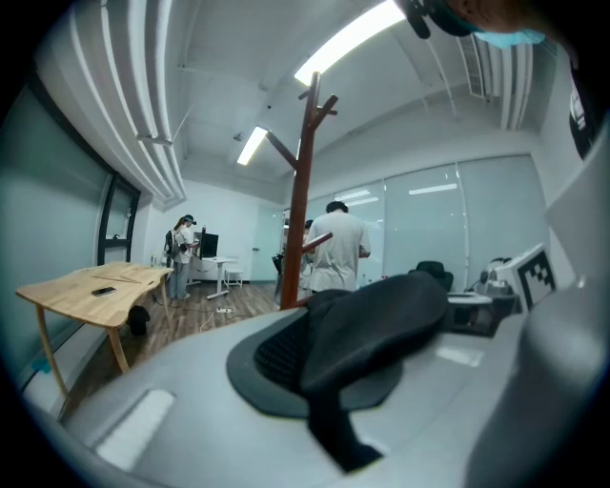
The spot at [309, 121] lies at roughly 0.29 meters from the camera.
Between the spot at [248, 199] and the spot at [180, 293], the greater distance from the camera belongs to the spot at [248, 199].
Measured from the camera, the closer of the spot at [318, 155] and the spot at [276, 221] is the spot at [318, 155].
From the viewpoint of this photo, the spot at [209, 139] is 2.60 meters away.
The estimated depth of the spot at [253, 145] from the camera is 2.27 meters.
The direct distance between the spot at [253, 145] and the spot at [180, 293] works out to 3.10 meters.
